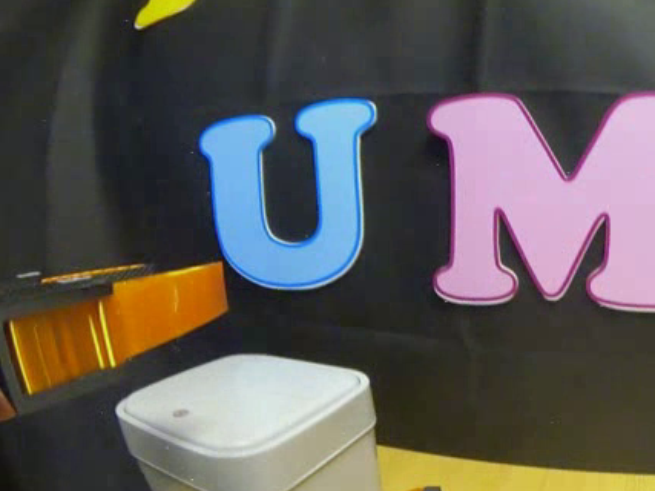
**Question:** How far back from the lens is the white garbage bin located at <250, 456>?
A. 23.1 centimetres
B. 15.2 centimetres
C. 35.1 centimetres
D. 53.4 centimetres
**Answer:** C.

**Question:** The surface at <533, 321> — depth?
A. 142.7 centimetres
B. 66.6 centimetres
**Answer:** B.

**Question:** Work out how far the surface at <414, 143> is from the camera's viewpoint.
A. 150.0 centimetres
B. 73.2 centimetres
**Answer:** B.

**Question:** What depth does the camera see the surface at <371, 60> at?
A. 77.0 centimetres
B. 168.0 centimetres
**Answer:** A.

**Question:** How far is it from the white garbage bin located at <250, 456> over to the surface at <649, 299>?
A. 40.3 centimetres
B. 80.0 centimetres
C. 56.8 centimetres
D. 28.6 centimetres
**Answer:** C.

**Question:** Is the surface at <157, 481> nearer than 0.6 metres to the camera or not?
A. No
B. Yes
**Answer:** B.

